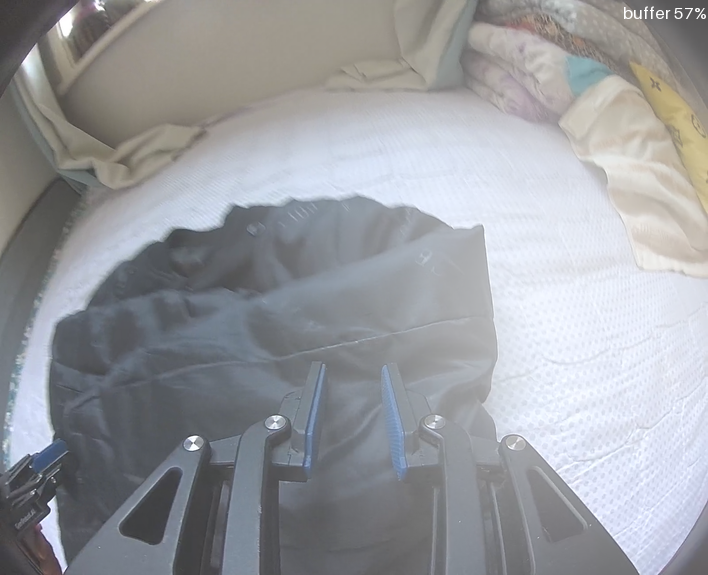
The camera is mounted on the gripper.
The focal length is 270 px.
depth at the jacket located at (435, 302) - 5.1 inches
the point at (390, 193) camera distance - 10.4 inches
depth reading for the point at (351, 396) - 5.0 inches
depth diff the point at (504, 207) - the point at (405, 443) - 6.1 inches
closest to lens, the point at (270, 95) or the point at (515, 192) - The point at (515, 192)
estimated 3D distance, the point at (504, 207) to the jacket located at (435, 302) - 6.8 inches
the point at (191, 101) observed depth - 21.1 inches
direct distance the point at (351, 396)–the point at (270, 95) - 32.2 inches
